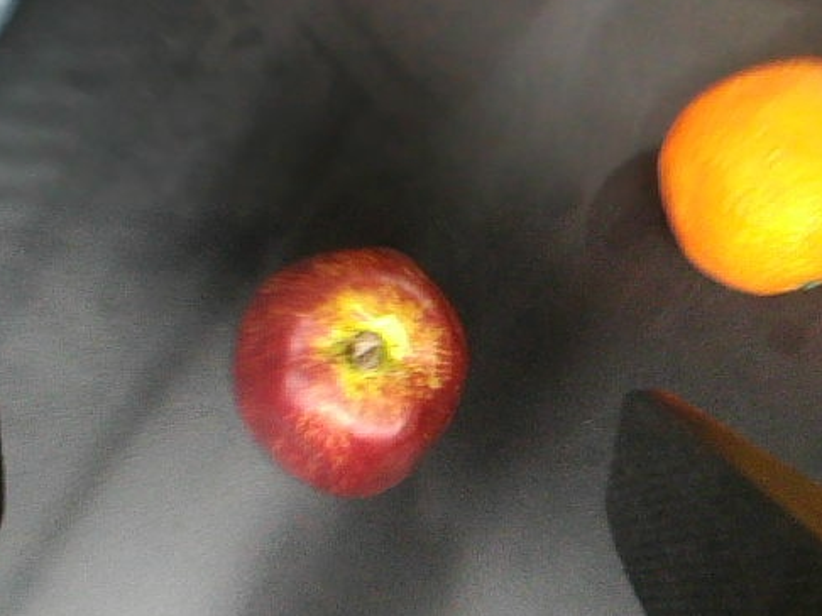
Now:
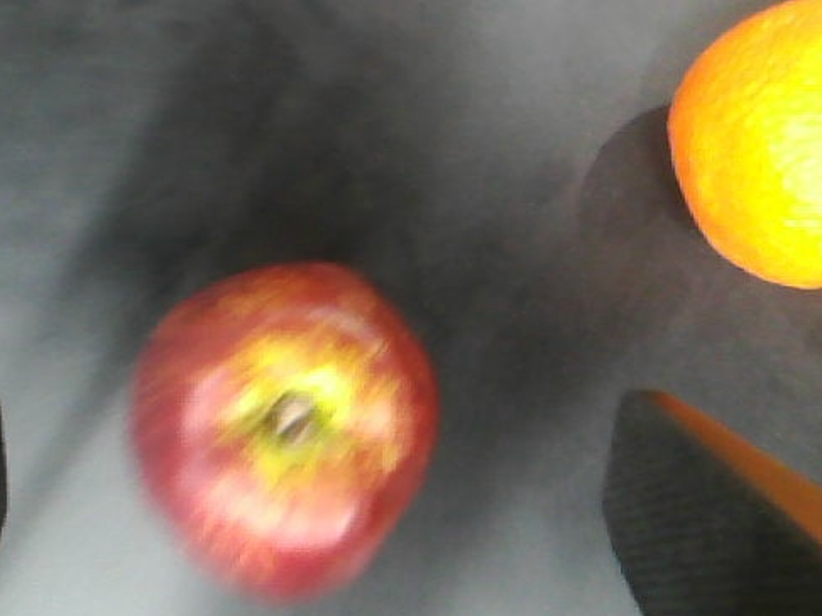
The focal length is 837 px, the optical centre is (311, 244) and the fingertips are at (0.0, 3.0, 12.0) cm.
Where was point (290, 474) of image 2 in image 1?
[363, 387]
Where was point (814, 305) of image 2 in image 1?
[768, 309]
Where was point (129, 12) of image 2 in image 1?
[237, 53]
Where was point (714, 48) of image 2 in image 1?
[695, 102]
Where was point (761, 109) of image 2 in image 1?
[725, 151]
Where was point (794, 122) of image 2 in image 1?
[747, 162]
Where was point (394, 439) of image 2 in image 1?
[437, 371]
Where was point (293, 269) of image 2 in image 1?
[366, 249]
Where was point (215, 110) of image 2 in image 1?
[300, 132]
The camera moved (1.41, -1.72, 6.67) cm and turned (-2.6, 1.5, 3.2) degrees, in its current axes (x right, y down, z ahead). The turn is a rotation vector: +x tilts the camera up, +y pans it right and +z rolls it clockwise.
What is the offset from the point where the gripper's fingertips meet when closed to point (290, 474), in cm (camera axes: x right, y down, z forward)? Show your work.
Match in image 1: (363, 387)
Lens distortion: small
With the camera's turn undone = (363, 387) rotated by (2.6, -1.5, -3.2) degrees = (348, 346)
Disparity in y = 346 - 474 = -128 px
Pixels from centre = 346 - 244 = 102 px
Depth = (focal length * move down - pixels from centre * move ahead) / disparity = (837 * (-1.72) - 102 * 6.67) / (-128) = (-1439.64 - 680.34) / (-128) = -2119.98 / (-128) = 16.6 cm
Right of the camera = (x - centre x) * depth / focal length = (290 - 311) * 16.6 / 837 = -0.4 cm
Down from the camera = (y - centre y) * depth / focal length = (474 - 244) * 16.6 / 837 = 4.6 cm
Offset = (right, down, depth) - fingertips = (-0.4, 4.6, 16.6) - (0.0, 3.0, 12.0) = (-0.4, 1.6, 4.6) cm
Is that point where the fingertips would close? no
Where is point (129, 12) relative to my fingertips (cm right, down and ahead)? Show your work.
Match in image 1: (237, 53)
Lens distortion: small
With the camera's turn undone = (237, 53) rotated by (2.6, -1.5, -3.2) degrees = (202, 17)
Disparity in x = 202 - 129 = 73 px
Pixels from centre = 202 - 311 = -109 px
Depth = (focal length * move right - pixels from centre * move ahead) / disparity = (837 * 1.41 - (-109) * 6.67) / 73 = (1180.17 - (-727.03)) / 73 = 1907.2 / 73 = 26.1 cm
Right of the camera = (x - centre x) * depth / focal length = (129 - 311) * 26.1 / 837 = -5.7 cm
Down from the camera = (y - centre y) * depth / focal length = (12 - 244) * 26.1 / 837 = -7.2 cm
Offset = (right, down, depth) - fingertips = (-5.7, -7.2, 26.1) - (0.0, 3.0, 12.0) = (-5.7, -10.2, 14.1) cm
Is that point where the fingertips would close? no
